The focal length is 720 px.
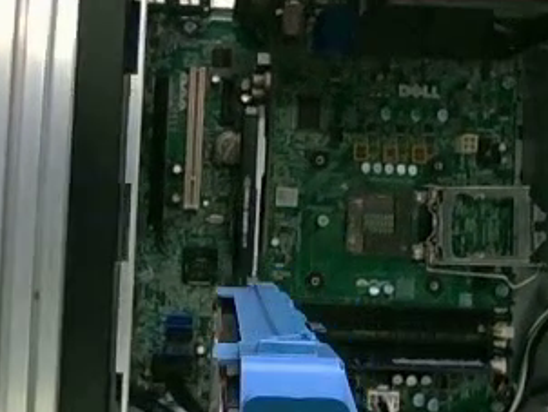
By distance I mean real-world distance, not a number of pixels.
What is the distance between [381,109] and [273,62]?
0.073 metres

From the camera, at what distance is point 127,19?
289mm

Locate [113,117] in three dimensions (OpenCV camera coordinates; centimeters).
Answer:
(-6.4, -3.6, 28.3)

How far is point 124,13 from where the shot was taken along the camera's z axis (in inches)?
11.21

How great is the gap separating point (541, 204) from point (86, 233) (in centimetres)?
28.4

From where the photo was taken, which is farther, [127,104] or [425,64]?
[425,64]

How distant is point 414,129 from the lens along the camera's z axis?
457 millimetres

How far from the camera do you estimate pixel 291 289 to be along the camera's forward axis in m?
0.447

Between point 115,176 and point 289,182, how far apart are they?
181 mm

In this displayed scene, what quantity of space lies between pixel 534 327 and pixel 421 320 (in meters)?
0.072

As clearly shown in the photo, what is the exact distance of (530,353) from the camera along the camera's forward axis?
45.9cm

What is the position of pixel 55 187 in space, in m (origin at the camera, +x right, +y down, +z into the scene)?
(-0.140, -0.012, 0.453)

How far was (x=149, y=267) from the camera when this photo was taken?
43.7 cm

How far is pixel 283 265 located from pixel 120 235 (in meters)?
0.177

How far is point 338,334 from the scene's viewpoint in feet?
1.446

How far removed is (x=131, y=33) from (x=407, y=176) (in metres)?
0.224

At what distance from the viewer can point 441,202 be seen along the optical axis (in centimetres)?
45.2

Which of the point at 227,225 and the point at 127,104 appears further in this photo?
the point at 227,225

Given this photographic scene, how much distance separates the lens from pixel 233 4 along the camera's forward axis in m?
0.439

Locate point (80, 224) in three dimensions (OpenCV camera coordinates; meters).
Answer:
(-0.076, 0.007, 0.280)

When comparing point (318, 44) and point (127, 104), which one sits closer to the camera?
point (127, 104)
